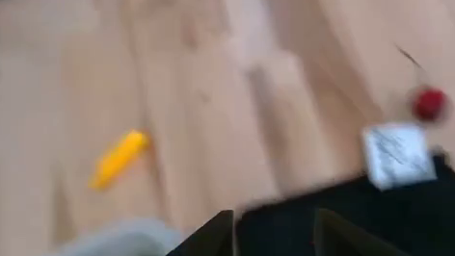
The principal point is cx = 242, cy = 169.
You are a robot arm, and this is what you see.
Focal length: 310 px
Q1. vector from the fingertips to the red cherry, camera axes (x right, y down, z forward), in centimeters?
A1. (10.9, -6.4, 9.3)

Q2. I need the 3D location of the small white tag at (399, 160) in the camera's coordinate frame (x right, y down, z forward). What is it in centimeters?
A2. (10.0, -0.6, 20.5)

